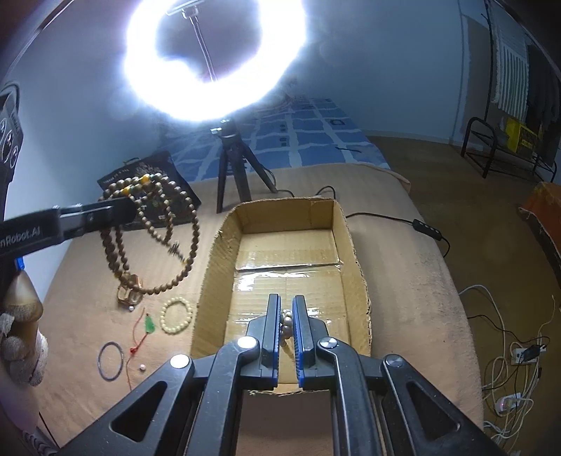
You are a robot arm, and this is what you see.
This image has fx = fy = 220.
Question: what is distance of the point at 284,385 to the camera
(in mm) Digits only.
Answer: 200

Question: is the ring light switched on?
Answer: yes, it's on

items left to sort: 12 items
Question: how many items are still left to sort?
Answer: there are 12 items left to sort.

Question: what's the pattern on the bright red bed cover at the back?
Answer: the bed cover is actually blue, with a lighter pattern on it.

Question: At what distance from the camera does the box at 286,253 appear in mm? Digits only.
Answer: 333

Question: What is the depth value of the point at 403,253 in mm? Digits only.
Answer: 312

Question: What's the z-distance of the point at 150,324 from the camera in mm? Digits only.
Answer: 276

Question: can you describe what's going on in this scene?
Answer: a robot gripper is reaching over an open cardboard box on a table covered in tan cloth, with beaded jewelry lying to the left. another robot arm on the left has a string of beads hanging from it. a bright ring light stands behind the box, and there's a bed with a blue patterned cover in the background.

